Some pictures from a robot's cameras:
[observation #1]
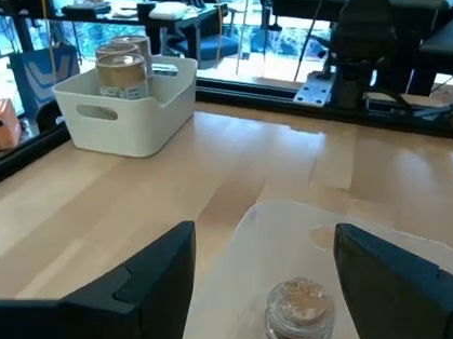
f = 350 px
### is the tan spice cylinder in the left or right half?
Left.

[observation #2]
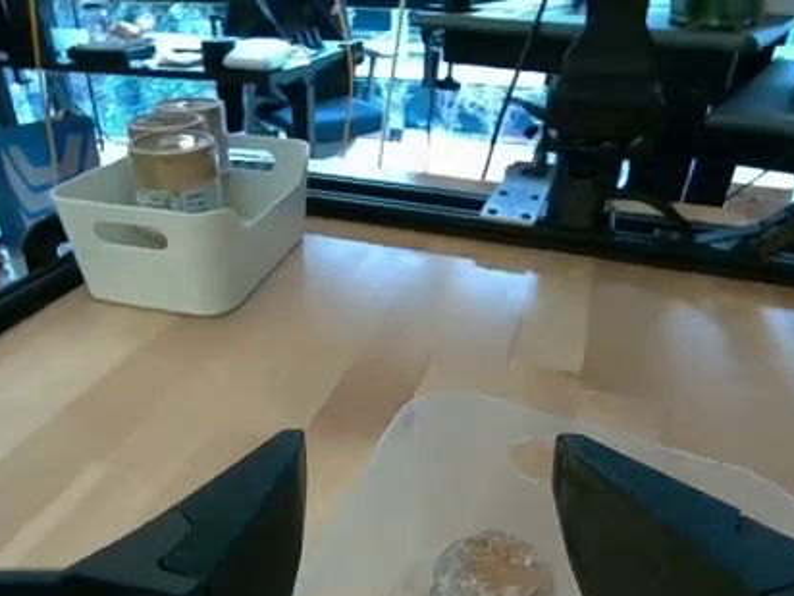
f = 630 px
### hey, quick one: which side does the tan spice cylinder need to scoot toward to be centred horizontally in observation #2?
Right.

